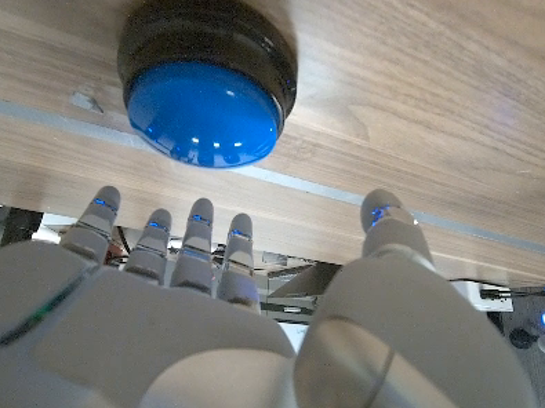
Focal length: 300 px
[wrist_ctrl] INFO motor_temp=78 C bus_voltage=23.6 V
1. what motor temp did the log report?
The log reported a motor temp of 78 C.
2. Tell me how far into the scene the button @ column 204, row 83 sits, measured from the camera.
The depth is 119 mm.
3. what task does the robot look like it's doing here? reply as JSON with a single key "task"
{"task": "reaching toward a blue push button, probably to press it"}
4. Can you estimate how far the spot at column 33, row 164 is from the button @ column 204, row 83?
About 235 mm.
5. Distance of the spot at column 97, row 84 from the lens?
Roughly 165 mm.
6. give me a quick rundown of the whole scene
A grey robotic hand with its fingers extended is at the edge of a light wood-grain table. A blue domed button with a black base sits on the table just beyond the fingertips. Past the table edge there are some cables and other clutter that's hard to make out.
